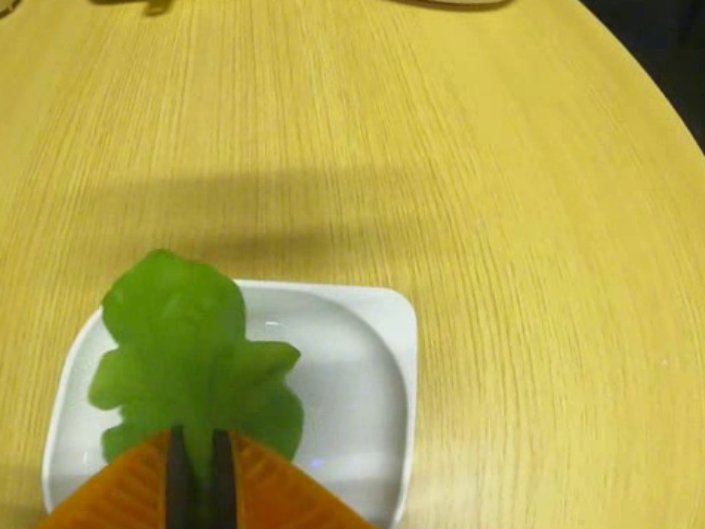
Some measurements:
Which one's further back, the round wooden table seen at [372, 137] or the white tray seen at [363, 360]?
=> the round wooden table
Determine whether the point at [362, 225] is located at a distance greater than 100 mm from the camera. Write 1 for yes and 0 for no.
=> 1
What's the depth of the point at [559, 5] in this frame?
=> about 381 mm
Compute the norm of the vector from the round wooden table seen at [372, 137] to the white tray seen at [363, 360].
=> about 143 mm
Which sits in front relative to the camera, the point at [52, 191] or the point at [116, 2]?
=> the point at [52, 191]
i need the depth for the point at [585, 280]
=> about 228 mm
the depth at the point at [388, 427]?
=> about 182 mm
